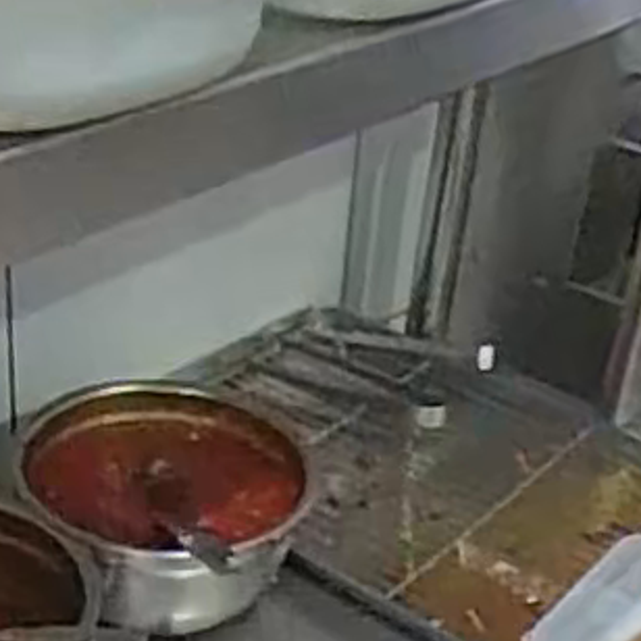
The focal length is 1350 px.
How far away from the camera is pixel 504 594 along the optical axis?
92.3 centimetres

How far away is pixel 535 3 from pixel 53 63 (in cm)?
32.1

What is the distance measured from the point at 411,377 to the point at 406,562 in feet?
0.681

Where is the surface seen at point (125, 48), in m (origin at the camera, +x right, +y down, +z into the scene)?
(-0.065, -0.090, 0.452)

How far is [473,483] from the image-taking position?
1.054 m

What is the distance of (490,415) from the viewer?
1112 millimetres

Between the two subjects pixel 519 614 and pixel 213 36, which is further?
pixel 519 614

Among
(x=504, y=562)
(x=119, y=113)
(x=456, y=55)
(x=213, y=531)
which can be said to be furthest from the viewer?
(x=504, y=562)

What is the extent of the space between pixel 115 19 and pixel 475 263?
0.868 m

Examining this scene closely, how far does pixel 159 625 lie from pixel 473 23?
40.9cm

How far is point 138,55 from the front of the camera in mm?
456

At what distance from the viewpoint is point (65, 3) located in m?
0.420

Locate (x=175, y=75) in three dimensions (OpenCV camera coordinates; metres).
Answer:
(-0.051, -0.086, 0.478)

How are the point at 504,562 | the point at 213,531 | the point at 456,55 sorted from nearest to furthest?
the point at 456,55
the point at 213,531
the point at 504,562

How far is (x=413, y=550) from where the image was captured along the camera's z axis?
0.993m

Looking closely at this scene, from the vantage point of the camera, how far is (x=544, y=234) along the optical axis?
1.333 meters

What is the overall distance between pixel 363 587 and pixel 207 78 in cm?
52.0

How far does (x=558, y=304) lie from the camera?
52.31 inches

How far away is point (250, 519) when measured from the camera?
860 millimetres

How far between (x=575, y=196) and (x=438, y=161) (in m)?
0.189

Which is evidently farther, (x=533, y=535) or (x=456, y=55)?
(x=533, y=535)

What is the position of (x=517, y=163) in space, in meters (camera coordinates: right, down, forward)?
(0.173, -0.139, 1.226)

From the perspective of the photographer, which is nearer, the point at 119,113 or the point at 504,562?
the point at 119,113
